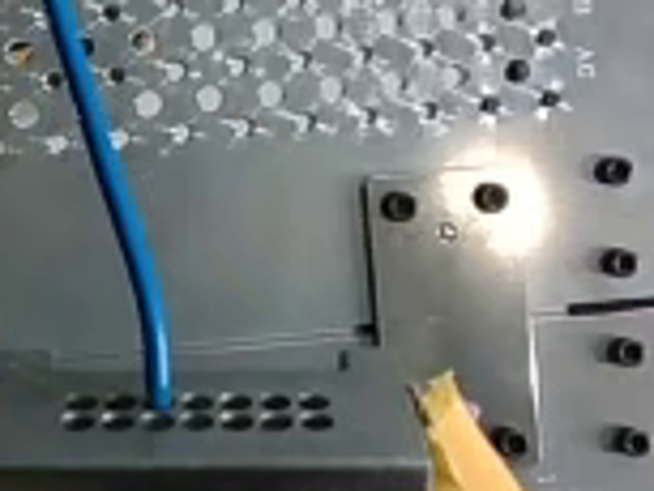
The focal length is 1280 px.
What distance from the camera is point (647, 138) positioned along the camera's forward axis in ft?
1.439

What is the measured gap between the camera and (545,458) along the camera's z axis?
44.0 centimetres

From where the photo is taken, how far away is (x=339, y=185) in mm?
421

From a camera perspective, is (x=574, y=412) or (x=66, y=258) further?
(x=574, y=412)

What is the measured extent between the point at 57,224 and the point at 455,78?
13.7cm

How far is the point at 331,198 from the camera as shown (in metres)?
0.421

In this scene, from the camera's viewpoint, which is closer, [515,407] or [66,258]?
[66,258]

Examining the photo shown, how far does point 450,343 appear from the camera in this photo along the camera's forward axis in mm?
427

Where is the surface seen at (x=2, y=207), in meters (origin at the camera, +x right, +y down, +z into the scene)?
(-0.103, -0.012, 0.401)

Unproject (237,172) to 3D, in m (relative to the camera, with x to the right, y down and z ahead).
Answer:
(-0.029, -0.023, 0.414)

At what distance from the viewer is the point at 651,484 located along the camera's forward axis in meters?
0.447

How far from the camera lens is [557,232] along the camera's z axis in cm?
43.4

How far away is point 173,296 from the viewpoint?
413 mm

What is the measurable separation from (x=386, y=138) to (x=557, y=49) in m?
0.063

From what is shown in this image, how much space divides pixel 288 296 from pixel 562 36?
4.83 inches

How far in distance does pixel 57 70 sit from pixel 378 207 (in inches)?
4.41
